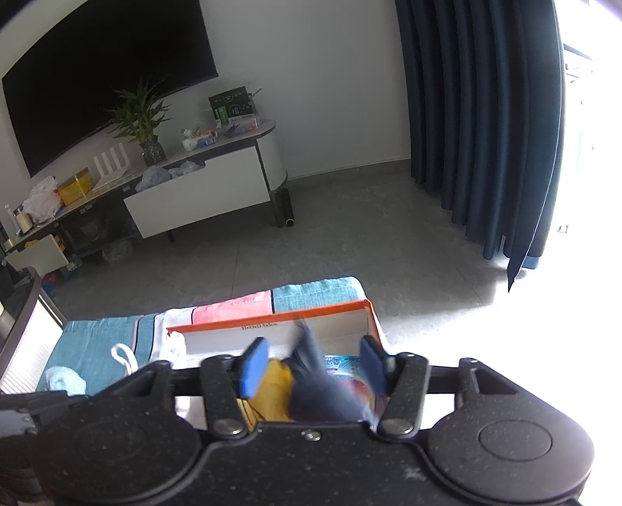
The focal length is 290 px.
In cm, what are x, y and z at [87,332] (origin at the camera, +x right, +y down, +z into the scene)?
(-39.8, 10.5, 39.2)

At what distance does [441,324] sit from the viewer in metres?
0.74

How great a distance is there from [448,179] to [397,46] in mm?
770

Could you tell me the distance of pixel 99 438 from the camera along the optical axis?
42 mm

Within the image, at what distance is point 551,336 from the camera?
0.59 metres

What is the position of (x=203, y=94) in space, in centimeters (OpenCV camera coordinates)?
(-53.3, -87.2, 115.9)

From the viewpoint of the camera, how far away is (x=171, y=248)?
1.38 m

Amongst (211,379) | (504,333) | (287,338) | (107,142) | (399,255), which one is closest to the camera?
(211,379)

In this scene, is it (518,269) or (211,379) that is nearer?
(211,379)

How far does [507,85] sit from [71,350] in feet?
3.82

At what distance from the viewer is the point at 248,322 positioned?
29.5 centimetres

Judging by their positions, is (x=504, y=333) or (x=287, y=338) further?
(x=504, y=333)

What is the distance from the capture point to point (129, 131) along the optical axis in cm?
103.6

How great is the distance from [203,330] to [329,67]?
1.39 meters

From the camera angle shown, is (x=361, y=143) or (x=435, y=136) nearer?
(x=435, y=136)

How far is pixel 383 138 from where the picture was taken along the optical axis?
4.702 ft

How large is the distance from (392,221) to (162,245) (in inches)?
46.46

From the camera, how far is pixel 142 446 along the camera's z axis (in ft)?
0.14

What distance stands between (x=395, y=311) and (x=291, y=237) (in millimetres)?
591

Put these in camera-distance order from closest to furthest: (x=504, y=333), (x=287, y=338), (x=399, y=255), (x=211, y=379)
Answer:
(x=211, y=379), (x=287, y=338), (x=504, y=333), (x=399, y=255)

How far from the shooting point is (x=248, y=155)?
98.1cm

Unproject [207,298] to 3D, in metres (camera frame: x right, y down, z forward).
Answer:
(-0.391, 0.095, 1.040)

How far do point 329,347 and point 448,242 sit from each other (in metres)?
0.88
